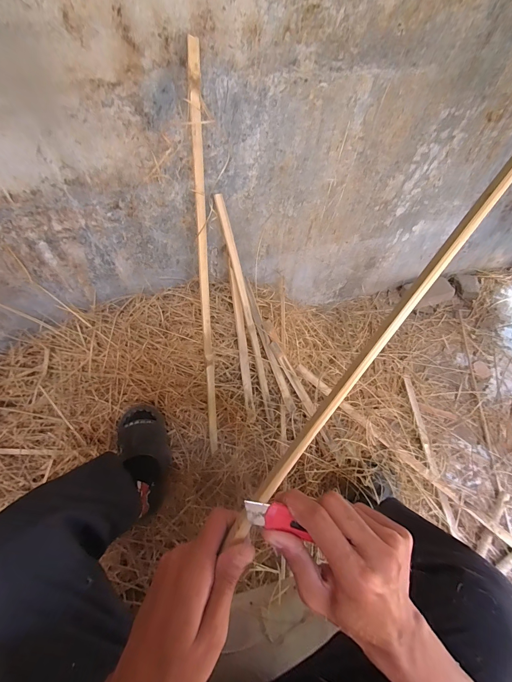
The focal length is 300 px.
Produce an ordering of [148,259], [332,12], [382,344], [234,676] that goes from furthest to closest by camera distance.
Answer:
[148,259], [332,12], [234,676], [382,344]

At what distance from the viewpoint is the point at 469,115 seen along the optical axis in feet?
2.525

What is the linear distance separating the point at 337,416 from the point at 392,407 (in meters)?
0.212

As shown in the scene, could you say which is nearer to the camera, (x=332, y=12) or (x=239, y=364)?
(x=332, y=12)

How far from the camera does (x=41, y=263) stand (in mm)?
763

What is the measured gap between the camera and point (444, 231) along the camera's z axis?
1.098 meters

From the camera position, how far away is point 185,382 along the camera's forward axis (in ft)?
2.899

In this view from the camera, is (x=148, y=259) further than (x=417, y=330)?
No

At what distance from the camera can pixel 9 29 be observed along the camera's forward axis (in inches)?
17.75

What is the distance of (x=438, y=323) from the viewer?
1224mm

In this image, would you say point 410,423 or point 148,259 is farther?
point 410,423

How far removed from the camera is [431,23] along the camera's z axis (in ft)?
1.950

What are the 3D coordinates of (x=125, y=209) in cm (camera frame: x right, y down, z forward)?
(-31.1, -31.3, 71.8)

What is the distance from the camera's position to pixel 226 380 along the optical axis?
2.934 feet

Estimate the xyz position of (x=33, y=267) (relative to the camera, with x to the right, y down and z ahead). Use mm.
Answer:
(-560, -186, 760)

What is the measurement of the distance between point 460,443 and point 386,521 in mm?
924

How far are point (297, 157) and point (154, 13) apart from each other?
1.235 ft

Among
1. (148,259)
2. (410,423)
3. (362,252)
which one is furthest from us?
(362,252)

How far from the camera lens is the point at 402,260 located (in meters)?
1.193

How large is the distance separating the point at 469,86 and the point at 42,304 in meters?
1.223

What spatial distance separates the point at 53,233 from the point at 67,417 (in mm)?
484

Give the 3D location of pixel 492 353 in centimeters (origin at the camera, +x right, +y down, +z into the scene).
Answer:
(92.1, 4.7, 117.7)

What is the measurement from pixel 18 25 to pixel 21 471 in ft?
2.969
